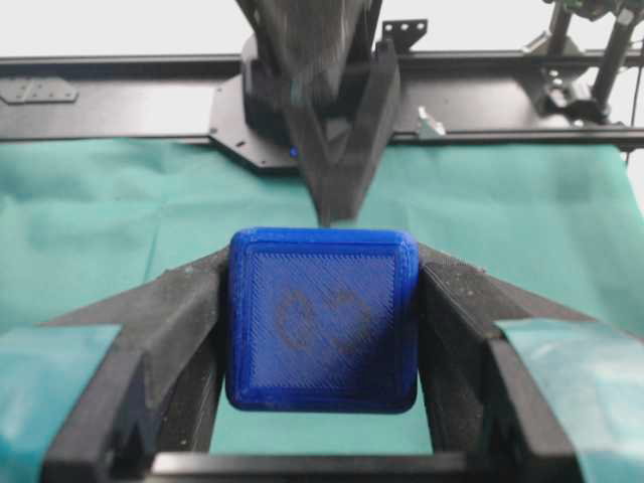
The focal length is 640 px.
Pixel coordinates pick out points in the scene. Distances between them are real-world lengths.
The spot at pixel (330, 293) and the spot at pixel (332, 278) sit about 0.4 cm from each other.
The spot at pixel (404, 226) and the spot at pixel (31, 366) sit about 54.2 cm from each other.
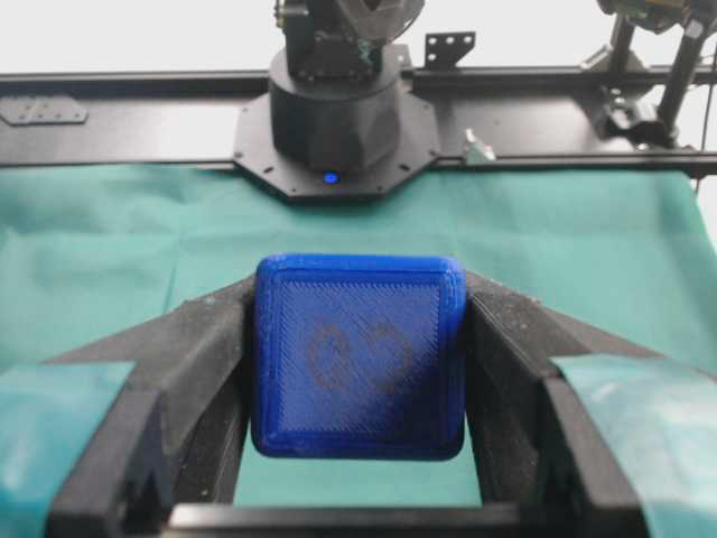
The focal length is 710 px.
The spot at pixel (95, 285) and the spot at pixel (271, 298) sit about 49.1 cm from each other.
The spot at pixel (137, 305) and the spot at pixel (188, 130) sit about 25.9 cm from each other.
